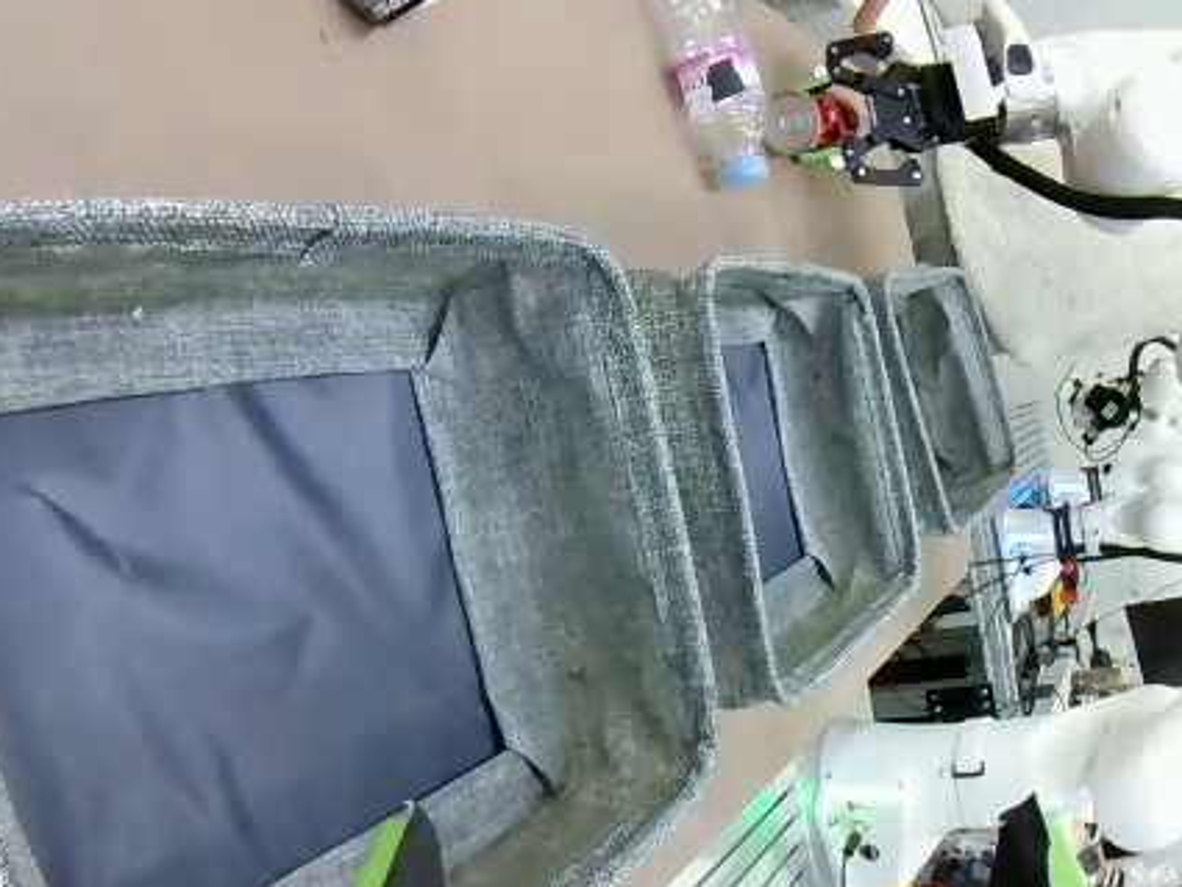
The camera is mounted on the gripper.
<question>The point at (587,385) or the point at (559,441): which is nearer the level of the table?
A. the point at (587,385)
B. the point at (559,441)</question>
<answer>B. the point at (559,441)</answer>
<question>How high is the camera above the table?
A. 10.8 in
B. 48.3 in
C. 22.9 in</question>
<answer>A. 10.8 in</answer>
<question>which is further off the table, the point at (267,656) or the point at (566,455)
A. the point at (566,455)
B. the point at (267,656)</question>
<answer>A. the point at (566,455)</answer>
